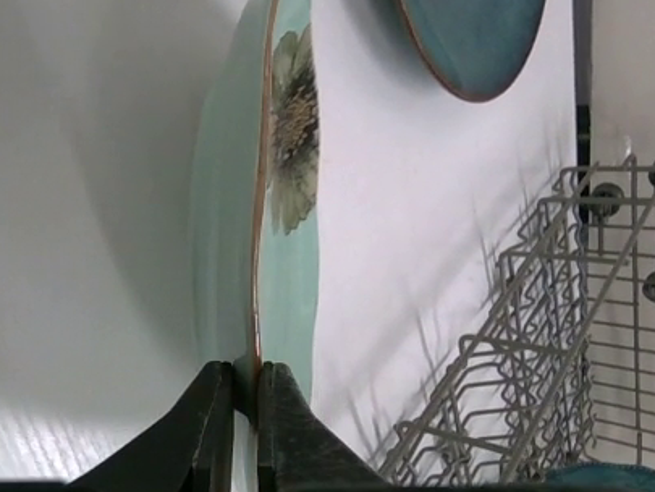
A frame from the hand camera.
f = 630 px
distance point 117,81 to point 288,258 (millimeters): 98
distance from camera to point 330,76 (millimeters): 332
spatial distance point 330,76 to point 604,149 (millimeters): 432
